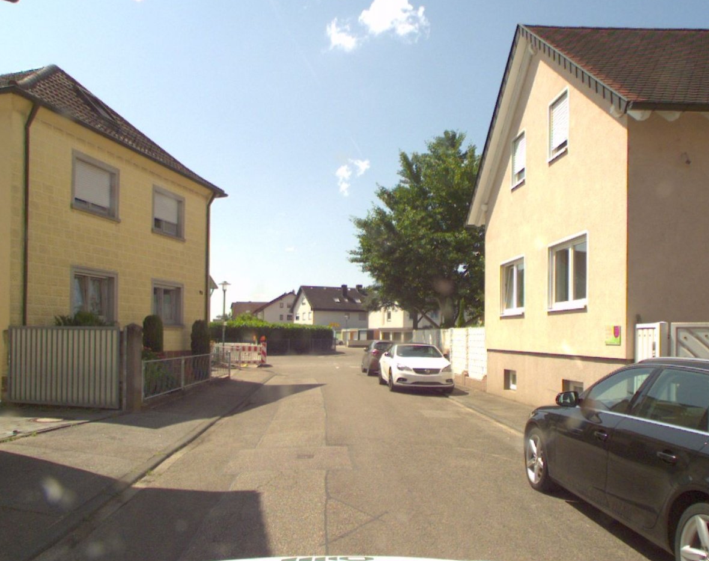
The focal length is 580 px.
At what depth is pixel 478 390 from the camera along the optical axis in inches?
686

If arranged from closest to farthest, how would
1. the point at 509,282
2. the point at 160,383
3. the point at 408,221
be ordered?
the point at 160,383 → the point at 509,282 → the point at 408,221

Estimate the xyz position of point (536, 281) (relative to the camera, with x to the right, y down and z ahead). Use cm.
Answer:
(406, 7, 1351)

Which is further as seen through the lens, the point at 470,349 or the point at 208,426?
the point at 470,349

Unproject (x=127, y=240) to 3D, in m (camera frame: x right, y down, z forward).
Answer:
(-6.53, -1.09, 16.43)

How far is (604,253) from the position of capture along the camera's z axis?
10515 millimetres

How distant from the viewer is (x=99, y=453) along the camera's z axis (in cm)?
715

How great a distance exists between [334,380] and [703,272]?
40.9ft

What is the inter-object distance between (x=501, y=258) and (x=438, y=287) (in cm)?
1142

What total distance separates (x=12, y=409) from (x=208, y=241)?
1075 cm

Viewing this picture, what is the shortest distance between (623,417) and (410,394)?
1212 cm

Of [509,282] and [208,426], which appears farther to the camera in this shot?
[509,282]

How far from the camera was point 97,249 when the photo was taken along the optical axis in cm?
1514

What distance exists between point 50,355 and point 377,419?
6.60 m

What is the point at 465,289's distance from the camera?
2946 cm

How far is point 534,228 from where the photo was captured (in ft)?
45.1

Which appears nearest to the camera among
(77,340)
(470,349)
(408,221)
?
(77,340)

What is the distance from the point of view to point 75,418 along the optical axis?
9904 mm

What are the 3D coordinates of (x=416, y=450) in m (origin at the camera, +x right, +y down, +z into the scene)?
(0.81, 2.27, 7.73)

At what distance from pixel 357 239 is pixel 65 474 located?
21982mm

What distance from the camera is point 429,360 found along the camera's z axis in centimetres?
1688

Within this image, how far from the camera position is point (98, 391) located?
36.7 ft

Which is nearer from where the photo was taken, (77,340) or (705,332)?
(705,332)
